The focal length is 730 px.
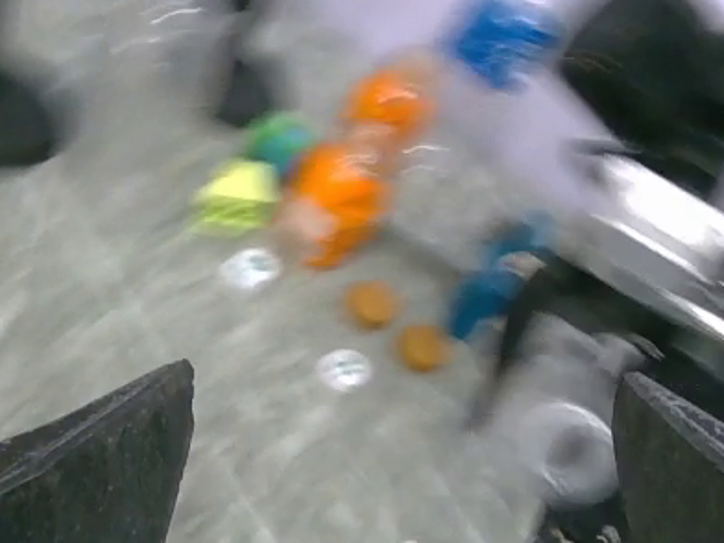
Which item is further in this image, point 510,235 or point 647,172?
point 510,235

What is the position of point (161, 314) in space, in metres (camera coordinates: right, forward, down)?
(-0.130, 0.485, 0.029)

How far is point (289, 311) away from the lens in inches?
20.80

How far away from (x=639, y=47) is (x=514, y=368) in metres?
0.16

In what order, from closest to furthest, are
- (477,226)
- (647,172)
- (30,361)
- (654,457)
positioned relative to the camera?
(654,457), (647,172), (30,361), (477,226)

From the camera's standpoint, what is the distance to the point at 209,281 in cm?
51.7

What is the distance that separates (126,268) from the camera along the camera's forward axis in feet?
1.63

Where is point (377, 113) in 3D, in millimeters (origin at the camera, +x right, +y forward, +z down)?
(14, 603, -130)

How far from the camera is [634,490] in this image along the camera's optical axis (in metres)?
0.12

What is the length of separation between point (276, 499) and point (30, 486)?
362mm

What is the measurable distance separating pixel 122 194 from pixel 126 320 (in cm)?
10.7

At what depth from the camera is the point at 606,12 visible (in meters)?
0.31

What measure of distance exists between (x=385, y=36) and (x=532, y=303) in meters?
0.55

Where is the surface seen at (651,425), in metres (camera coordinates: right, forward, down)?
(0.048, 0.116, 0.026)

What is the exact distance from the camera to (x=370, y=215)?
0.53 meters

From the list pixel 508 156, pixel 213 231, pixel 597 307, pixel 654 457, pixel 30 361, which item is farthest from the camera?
pixel 508 156

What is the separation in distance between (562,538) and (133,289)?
34.2 centimetres

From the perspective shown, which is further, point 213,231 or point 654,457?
point 213,231

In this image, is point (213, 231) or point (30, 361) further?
point (213, 231)

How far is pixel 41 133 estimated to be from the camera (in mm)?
518

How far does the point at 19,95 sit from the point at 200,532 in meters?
0.33

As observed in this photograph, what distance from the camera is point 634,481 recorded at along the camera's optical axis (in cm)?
12.5

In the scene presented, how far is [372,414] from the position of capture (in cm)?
50.2
